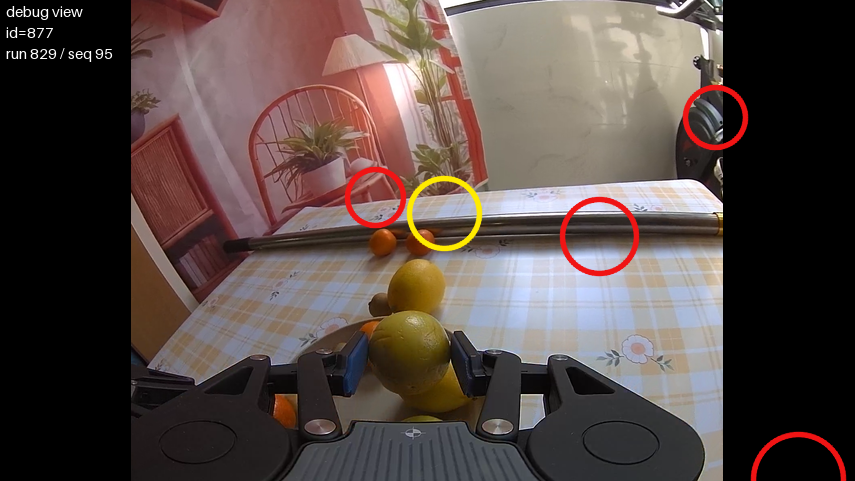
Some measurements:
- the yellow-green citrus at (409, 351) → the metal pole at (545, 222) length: 291 millimeters
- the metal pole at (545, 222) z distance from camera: 356 millimeters
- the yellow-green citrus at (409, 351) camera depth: 119 millimeters
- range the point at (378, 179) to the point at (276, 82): 457 millimeters
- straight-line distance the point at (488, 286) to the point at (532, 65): 1222 millimeters
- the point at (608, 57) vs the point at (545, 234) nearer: the point at (545, 234)
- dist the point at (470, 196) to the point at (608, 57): 1139 millimeters
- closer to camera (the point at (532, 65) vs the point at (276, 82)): the point at (276, 82)
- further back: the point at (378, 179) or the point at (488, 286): the point at (378, 179)
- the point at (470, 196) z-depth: 530 millimeters
